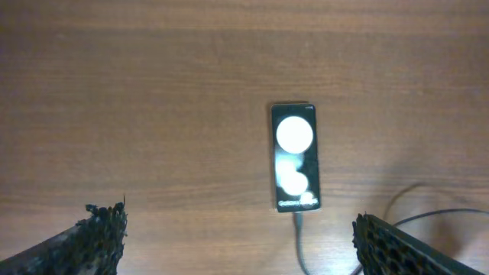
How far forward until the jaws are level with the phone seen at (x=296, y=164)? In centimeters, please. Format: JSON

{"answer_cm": 25.5}

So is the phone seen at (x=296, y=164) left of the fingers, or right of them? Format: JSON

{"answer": "right"}

